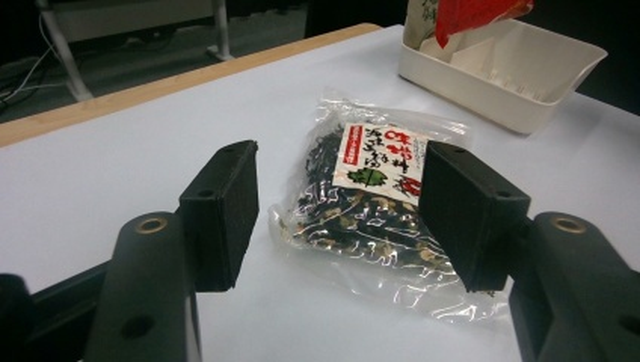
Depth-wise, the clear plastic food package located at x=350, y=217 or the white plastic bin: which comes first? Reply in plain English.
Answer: That would be the clear plastic food package.
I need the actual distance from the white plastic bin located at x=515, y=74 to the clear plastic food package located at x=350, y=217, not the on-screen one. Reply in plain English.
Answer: I get 16 in.
